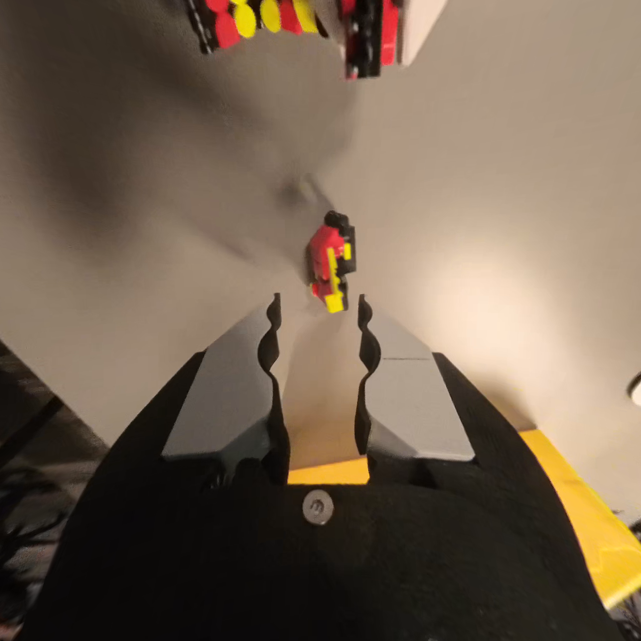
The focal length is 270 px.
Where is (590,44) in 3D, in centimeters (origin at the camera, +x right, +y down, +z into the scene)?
(10.7, -10.9, 10.6)

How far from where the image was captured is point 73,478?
1.79 metres

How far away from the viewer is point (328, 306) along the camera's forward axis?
0.512ft

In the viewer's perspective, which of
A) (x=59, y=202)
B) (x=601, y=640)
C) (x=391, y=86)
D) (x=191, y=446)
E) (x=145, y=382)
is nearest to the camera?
(x=601, y=640)

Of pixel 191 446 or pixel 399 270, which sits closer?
pixel 191 446

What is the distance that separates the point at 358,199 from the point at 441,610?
5.80 inches

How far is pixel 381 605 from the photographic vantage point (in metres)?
0.04

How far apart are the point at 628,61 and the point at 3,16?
0.814 ft

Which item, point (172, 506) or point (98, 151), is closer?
point (172, 506)

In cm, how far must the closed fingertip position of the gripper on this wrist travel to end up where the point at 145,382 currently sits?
17.7

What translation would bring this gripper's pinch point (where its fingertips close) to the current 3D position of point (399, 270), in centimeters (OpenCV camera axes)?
(4.9, -1.7, 1.2)

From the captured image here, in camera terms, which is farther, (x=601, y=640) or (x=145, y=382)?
(x=145, y=382)

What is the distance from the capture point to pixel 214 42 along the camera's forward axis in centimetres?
9.5

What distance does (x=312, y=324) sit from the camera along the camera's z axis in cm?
19.0

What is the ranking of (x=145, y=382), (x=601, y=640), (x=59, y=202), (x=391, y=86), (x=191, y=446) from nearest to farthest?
(x=601, y=640) → (x=191, y=446) → (x=391, y=86) → (x=59, y=202) → (x=145, y=382)

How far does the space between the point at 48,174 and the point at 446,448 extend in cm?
21.0

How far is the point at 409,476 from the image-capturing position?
66 mm

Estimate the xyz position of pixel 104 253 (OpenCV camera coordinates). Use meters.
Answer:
(-0.129, -0.040, 0.161)

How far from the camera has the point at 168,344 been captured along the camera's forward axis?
20.2 cm

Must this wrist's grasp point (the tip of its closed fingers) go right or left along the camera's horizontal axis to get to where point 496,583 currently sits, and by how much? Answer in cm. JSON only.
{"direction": "right", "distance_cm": 2.7}

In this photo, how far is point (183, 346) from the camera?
0.666 feet

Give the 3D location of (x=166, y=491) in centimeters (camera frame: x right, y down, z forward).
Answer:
(-3.2, 3.6, 5.6)

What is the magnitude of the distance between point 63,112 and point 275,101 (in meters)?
0.10

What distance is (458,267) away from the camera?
164mm

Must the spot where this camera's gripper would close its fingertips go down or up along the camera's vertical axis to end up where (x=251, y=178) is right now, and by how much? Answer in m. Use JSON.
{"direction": "up", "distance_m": 0.058}

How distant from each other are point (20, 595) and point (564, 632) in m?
3.39

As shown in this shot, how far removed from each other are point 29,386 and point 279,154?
1827 mm
